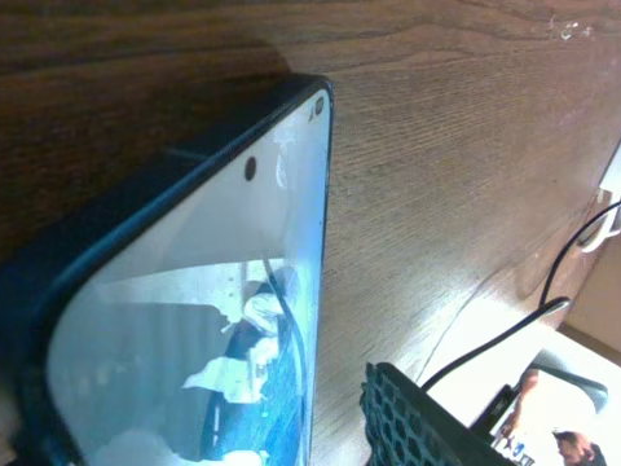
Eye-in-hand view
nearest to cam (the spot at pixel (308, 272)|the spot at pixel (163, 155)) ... the spot at pixel (163, 155)
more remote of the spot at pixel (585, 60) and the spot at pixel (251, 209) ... the spot at pixel (585, 60)
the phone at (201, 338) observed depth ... 7.2 cm
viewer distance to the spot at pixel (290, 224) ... 8.5 cm
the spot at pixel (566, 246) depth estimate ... 43.3 cm
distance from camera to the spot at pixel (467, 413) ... 48.0 cm
